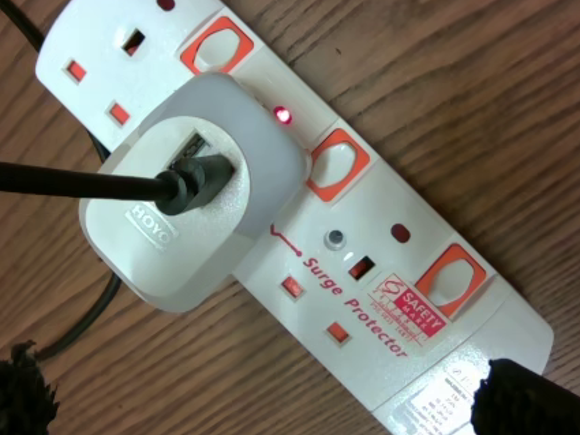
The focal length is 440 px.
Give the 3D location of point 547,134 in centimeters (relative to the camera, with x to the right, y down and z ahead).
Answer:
(8.9, -2.9, 15.6)

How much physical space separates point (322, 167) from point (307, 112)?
19 millimetres

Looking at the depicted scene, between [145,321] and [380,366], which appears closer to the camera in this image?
[380,366]

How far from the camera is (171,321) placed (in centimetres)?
19.2

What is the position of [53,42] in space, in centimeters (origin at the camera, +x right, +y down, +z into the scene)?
(-8.2, -6.1, 15.0)

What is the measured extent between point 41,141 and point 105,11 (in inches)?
2.83

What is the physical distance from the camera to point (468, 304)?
0.476ft

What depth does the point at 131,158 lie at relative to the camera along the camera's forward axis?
11.6cm

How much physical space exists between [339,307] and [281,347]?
4.7 centimetres

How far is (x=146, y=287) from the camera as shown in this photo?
0.411 feet

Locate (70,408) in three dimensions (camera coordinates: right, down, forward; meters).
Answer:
(-0.107, 0.093, 0.210)

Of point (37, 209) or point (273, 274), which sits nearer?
point (273, 274)

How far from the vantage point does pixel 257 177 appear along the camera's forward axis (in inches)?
4.48

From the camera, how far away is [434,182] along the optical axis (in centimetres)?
16.5

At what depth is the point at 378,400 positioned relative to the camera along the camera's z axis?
155mm

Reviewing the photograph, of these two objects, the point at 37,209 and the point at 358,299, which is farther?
the point at 37,209

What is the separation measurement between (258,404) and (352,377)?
0.190 feet

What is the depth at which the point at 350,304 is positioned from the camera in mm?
150

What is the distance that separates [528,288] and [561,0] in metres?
0.10

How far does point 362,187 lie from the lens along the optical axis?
0.476 feet
